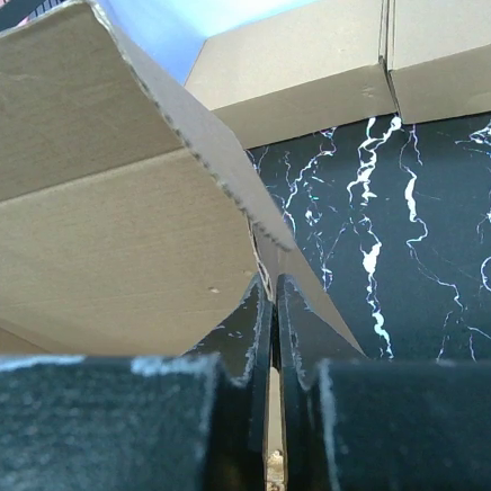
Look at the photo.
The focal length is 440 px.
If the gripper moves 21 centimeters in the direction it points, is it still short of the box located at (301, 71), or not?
Yes.
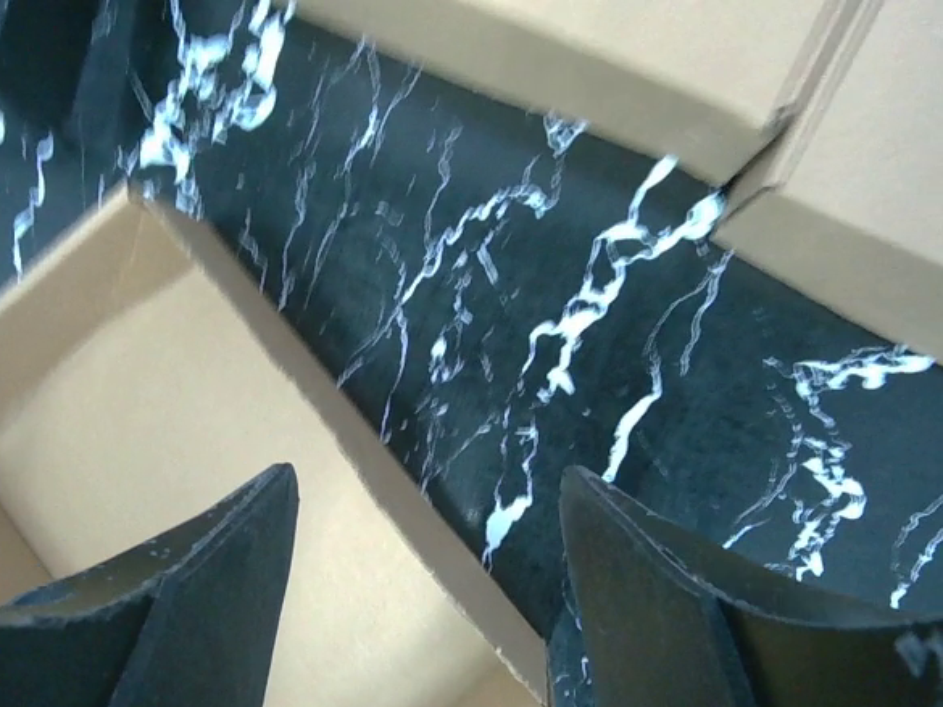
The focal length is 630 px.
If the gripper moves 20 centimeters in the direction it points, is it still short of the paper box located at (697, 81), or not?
No.
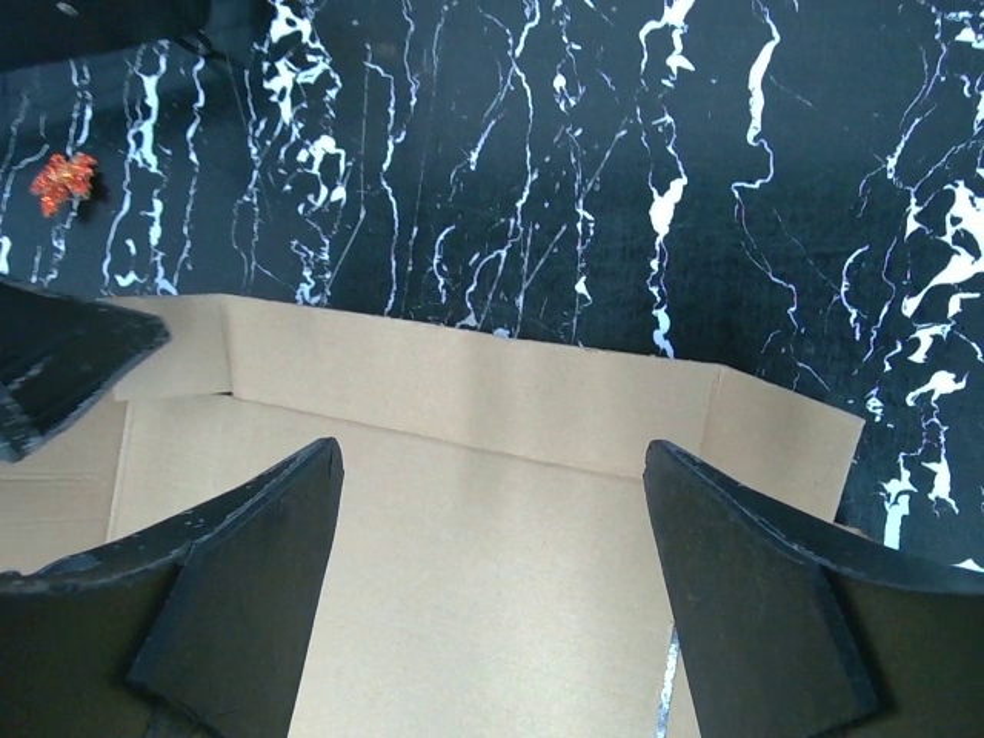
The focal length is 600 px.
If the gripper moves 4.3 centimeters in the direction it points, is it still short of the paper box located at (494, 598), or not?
No.
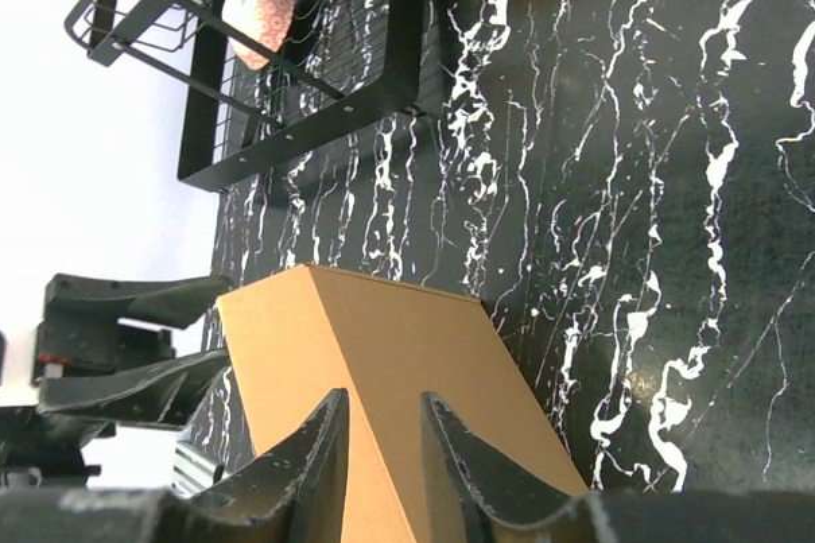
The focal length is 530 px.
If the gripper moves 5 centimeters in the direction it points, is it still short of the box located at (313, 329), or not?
Yes.
